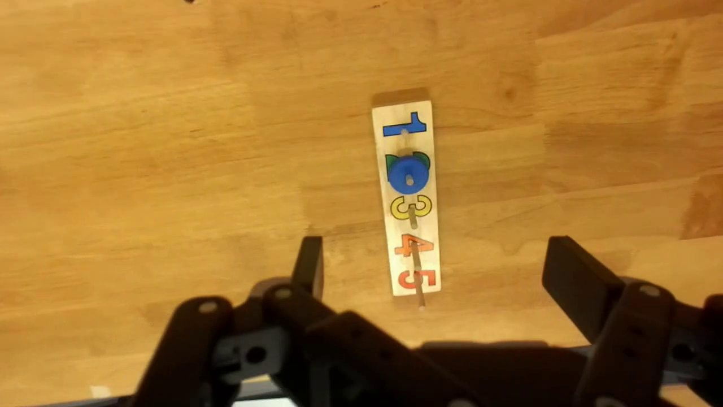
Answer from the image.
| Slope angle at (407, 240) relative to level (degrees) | 3 |
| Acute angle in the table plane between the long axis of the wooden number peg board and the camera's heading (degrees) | 8 |
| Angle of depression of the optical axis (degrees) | 63 |
